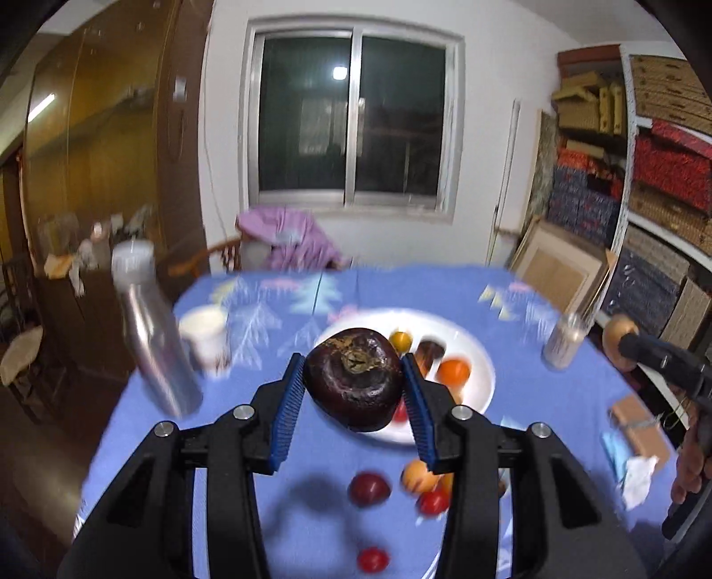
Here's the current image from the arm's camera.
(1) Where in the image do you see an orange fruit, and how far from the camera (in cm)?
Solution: (454,372), 34.0 cm
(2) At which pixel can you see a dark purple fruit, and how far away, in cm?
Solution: (356,378), 10.8 cm
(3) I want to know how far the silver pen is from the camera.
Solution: I don't see the silver pen anywhere in the frame.
